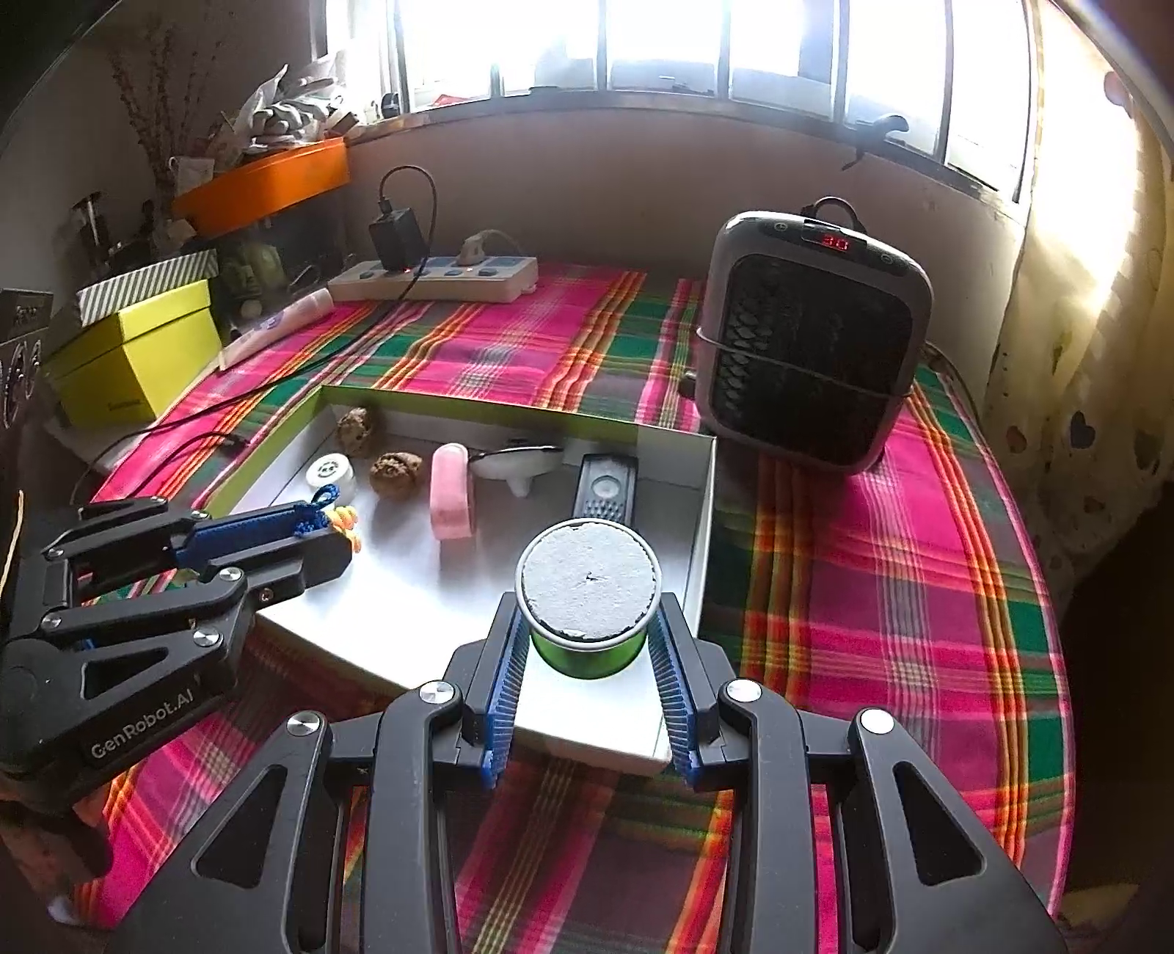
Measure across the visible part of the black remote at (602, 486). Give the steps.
Physical size ≈ 2.6 cm
Edge pixels: (578, 482), (634, 492)
Apparent size = √((634 - 578)² + (492 - 482)²) = 57 px
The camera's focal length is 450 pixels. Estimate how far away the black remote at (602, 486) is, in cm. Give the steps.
Distance = focal length · physical size / apparent size = 450 · 2.6 / 57 = 20.5 cm
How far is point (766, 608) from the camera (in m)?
0.182
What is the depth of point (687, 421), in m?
0.264
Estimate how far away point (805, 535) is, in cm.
20.7
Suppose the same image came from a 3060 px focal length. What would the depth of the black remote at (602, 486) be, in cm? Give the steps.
Distance = focal length · physical size / apparent size = 3060 · 2.6 / 57 = 139.6 cm
